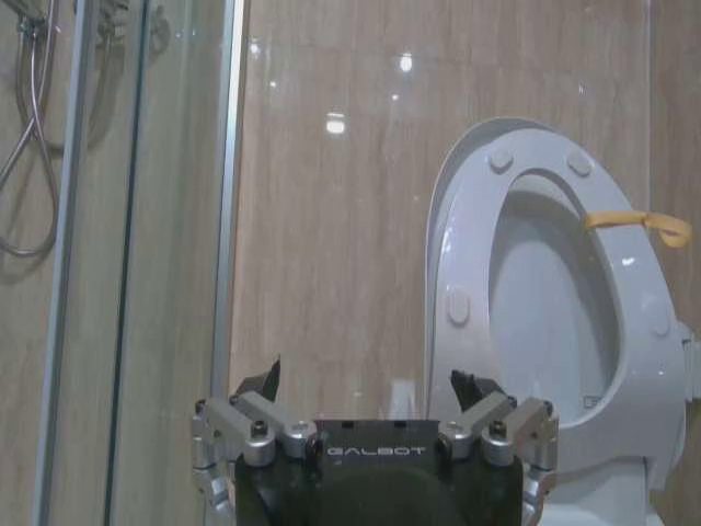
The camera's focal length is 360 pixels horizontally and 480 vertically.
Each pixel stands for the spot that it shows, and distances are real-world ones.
- Compute the norm of the vector from the spot at (x=562, y=220) to the spot at (x=411, y=305).
- 0.361m
- Who's closer to the camera, the spot at (x=73, y=472) or the spot at (x=411, y=305)?
- the spot at (x=73, y=472)
- Please compute the straight-line distance between the spot at (x=285, y=100) and the spot at (x=323, y=353).
- 0.479m
- At what distance from the camera does the spot at (x=609, y=368) appear?
- 0.551m
- which one closer to camera, the spot at (x=562, y=220) or the spot at (x=285, y=100)?
- the spot at (x=562, y=220)
